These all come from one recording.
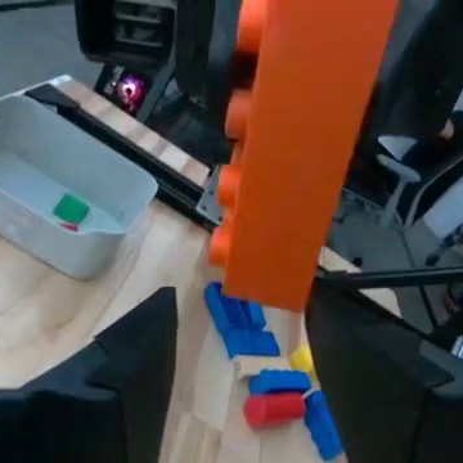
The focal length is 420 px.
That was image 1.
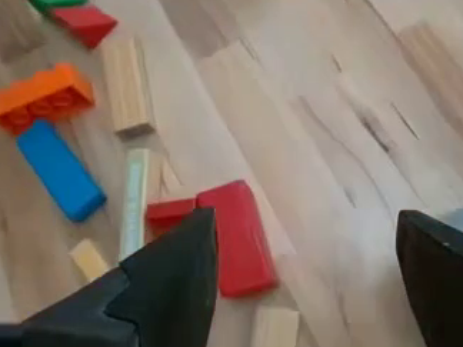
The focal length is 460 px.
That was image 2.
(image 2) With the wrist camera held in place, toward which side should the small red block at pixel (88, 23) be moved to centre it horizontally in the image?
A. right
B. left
A. right
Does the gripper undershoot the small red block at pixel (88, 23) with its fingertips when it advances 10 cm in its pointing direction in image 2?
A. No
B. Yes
B. Yes
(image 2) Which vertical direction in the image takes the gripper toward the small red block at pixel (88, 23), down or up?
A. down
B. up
B. up
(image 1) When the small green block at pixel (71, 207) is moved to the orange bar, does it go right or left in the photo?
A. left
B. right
B. right
